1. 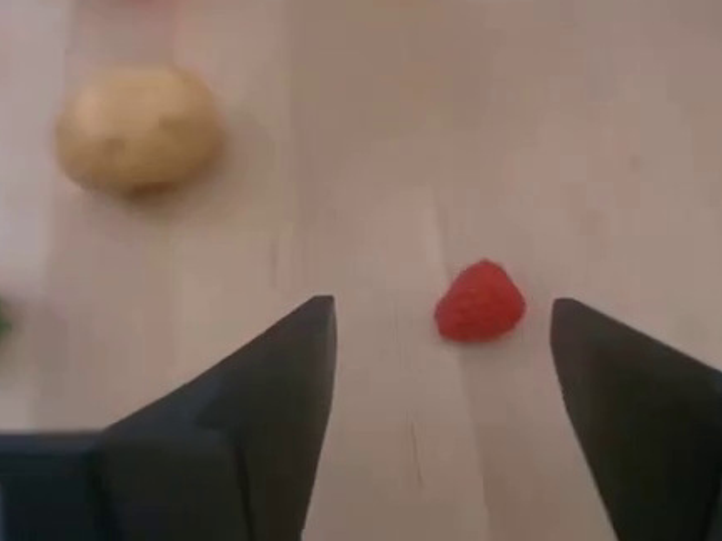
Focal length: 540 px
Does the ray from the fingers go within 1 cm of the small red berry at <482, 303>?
No.

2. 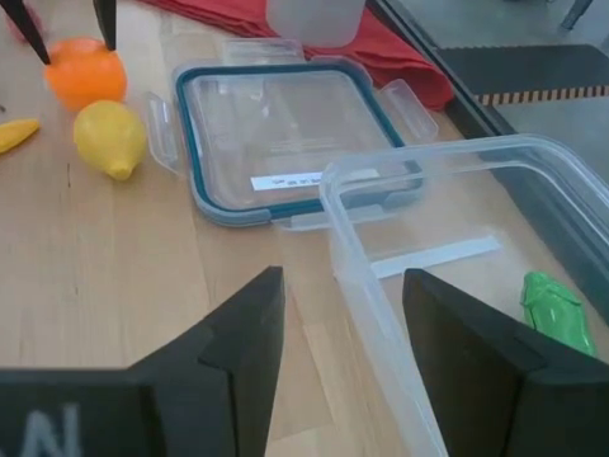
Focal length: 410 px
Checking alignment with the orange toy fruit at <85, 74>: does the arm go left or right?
left

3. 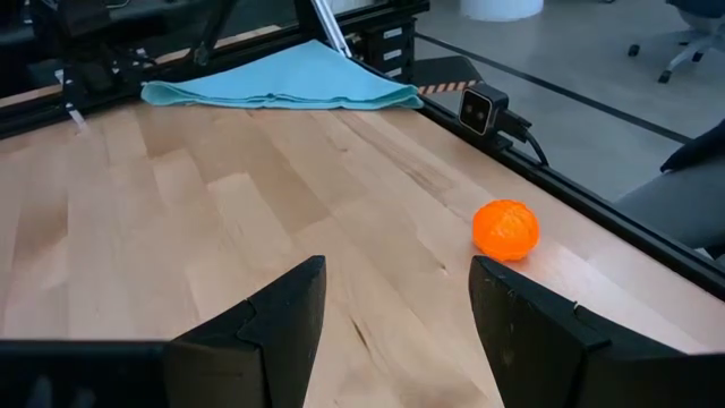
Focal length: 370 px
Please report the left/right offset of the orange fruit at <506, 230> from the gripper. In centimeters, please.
right by 9.9

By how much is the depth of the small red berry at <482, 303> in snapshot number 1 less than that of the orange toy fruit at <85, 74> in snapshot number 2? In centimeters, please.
12.0

